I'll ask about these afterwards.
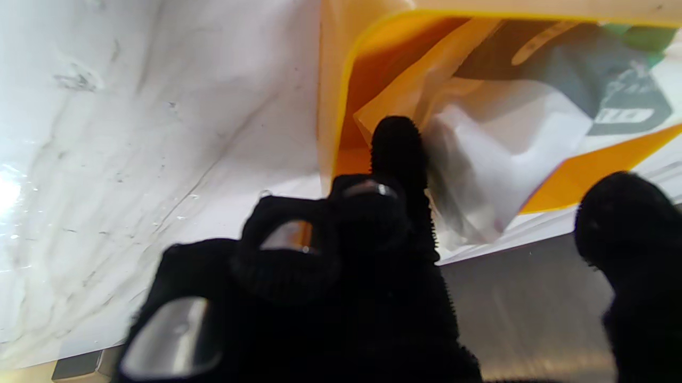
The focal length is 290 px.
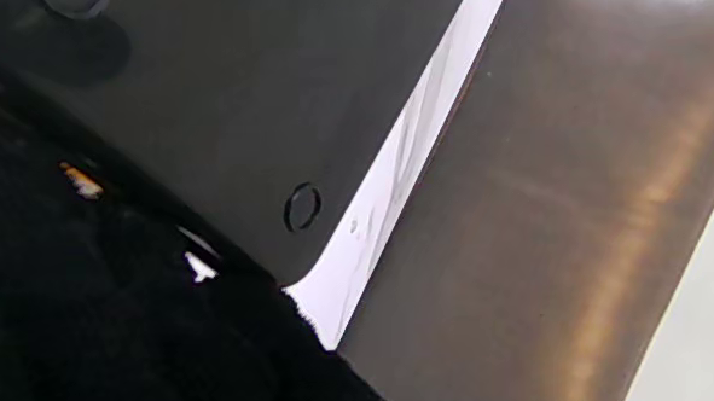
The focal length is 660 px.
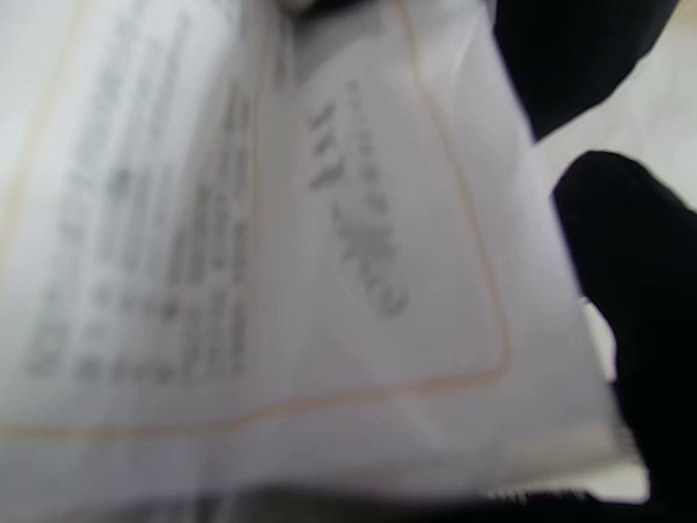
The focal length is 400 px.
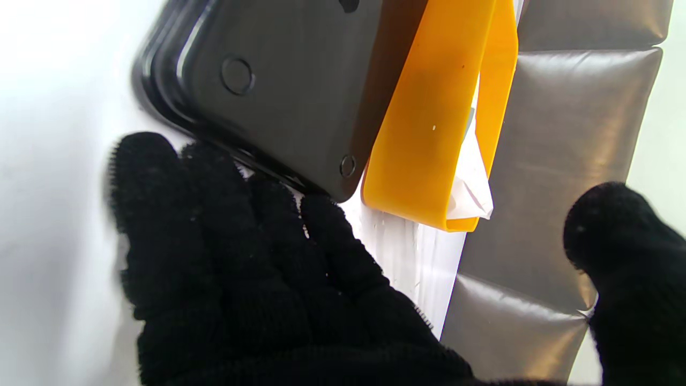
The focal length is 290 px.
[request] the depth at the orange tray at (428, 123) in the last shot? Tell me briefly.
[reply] It's roughly 18.0 centimeters from the lens.
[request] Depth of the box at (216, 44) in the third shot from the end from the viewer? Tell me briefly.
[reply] Roughly 12.8 centimeters.
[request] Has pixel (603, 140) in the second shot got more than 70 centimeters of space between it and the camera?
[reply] Nope
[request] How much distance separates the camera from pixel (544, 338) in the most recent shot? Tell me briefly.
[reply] About 41.1 centimeters.
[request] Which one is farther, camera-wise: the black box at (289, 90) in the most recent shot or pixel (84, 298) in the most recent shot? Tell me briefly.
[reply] The more distant is the black box at (289, 90) in the most recent shot.
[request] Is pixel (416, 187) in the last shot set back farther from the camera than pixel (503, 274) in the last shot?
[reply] Nope
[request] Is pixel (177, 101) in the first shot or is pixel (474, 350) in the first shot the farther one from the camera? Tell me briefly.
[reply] The more distant is pixel (474, 350) in the first shot.
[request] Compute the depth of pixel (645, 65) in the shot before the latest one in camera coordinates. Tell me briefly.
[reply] Somewhere near 66.5 centimeters.
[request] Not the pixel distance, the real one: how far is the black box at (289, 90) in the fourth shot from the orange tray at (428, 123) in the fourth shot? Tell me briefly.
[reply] ~9.4 centimeters
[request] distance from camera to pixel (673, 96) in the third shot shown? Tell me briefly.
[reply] The camera is 64.7 centimeters from pixel (673, 96) in the third shot shown.
